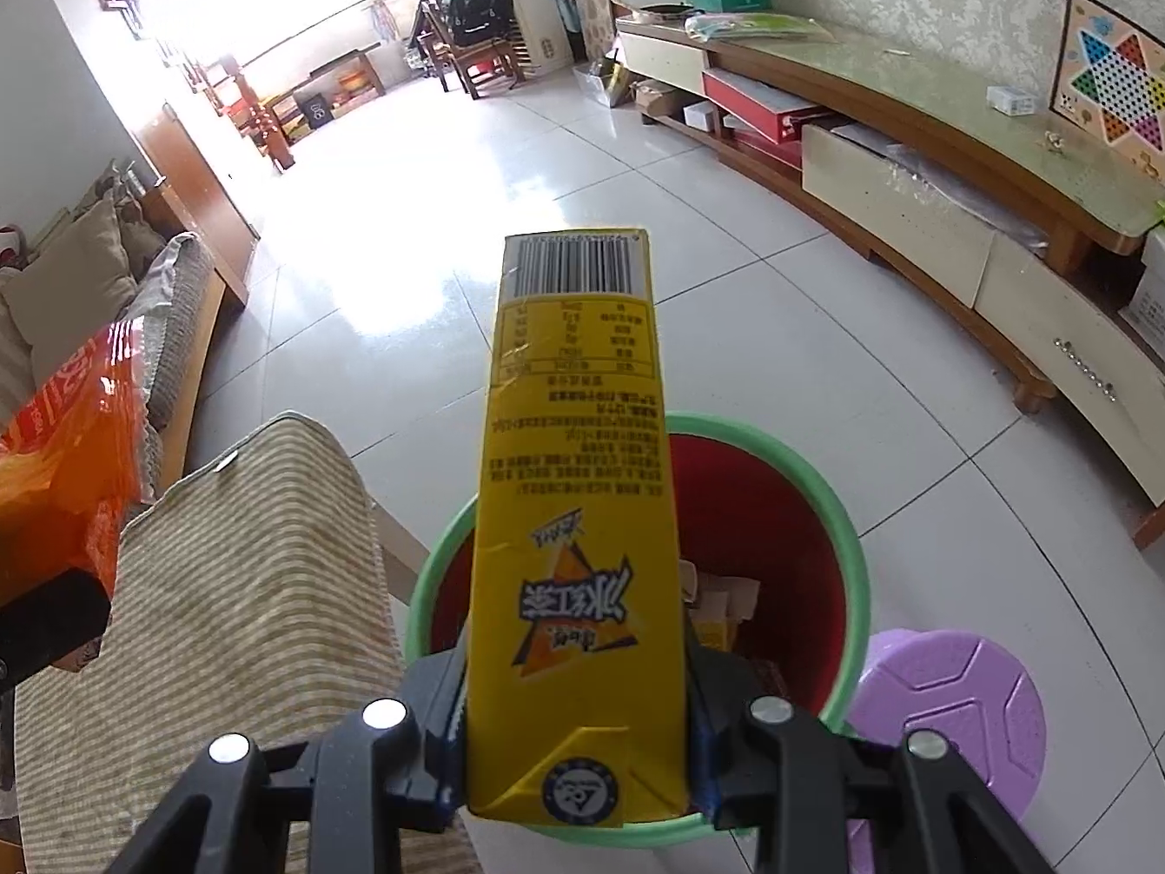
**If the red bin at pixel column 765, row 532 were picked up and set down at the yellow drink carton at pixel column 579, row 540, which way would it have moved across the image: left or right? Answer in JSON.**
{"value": "left"}

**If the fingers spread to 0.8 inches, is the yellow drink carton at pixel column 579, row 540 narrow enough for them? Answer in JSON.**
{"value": false}

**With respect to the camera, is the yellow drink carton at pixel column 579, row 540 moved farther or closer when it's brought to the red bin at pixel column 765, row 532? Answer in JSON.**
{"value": "farther"}

